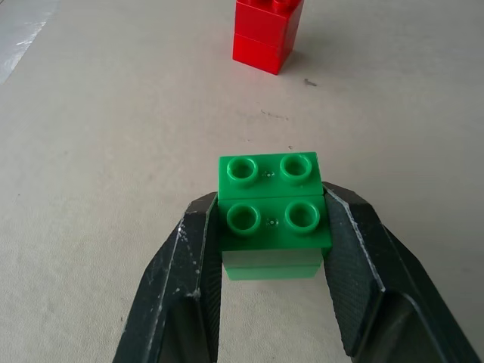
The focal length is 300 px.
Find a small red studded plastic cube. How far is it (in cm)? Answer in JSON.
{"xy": [266, 23], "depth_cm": 15.0}
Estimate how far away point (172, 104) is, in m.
0.156
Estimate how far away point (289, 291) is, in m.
0.101
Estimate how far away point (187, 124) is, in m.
0.150
